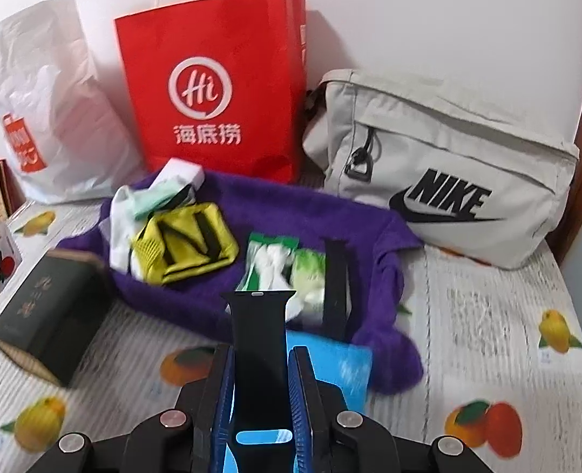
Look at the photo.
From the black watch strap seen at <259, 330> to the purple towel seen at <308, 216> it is 11.6 inches.
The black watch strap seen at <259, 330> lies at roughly 5.0 inches from the camera.
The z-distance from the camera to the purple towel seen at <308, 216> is 16.3 inches.
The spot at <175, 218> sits 13.2 inches from the camera.
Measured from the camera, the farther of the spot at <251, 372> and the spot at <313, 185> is the spot at <313, 185>.
